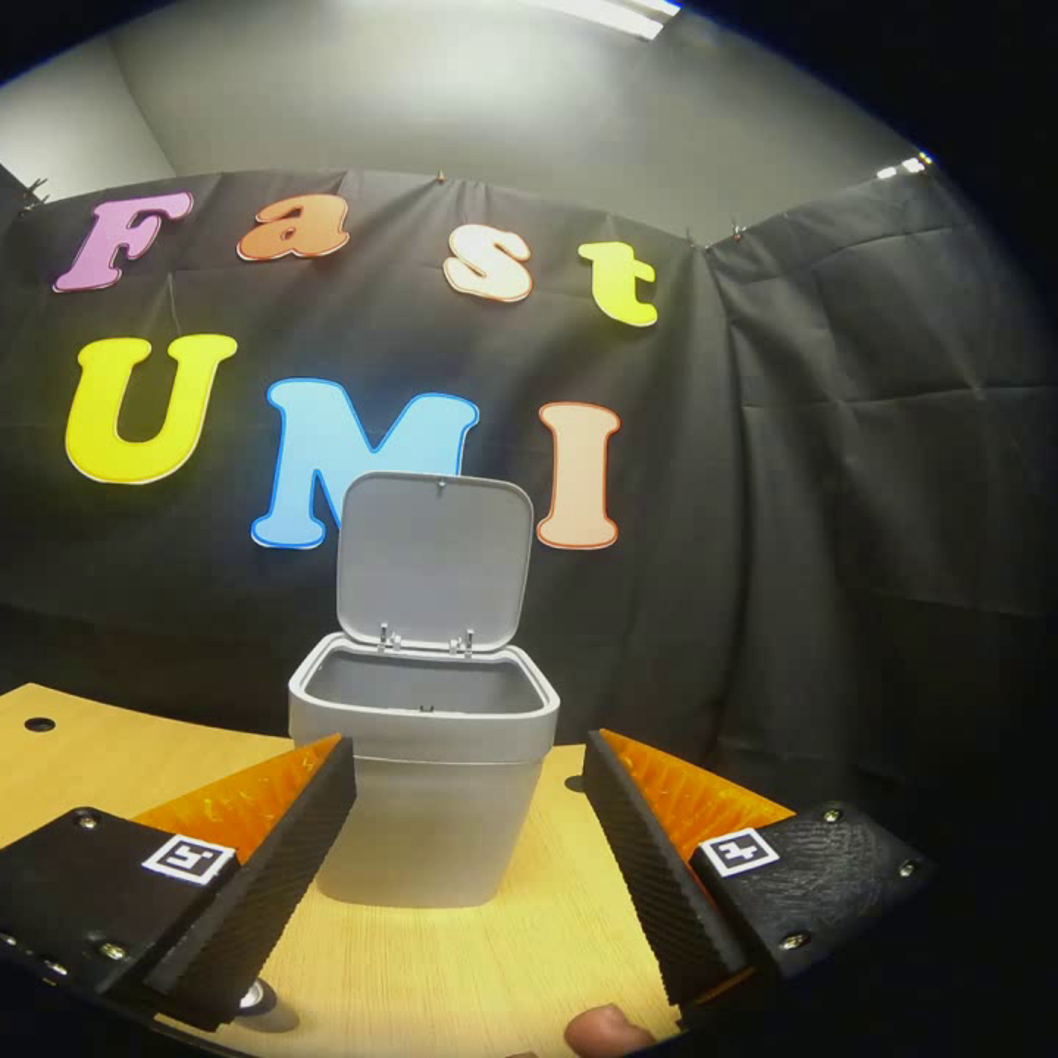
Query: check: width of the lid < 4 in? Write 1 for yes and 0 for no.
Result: 0
